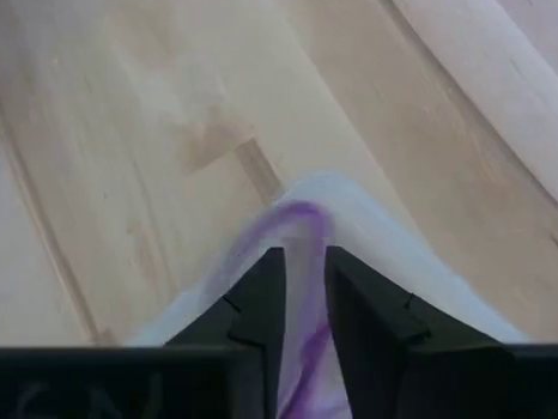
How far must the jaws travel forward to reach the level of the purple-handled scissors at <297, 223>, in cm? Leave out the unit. 7.2
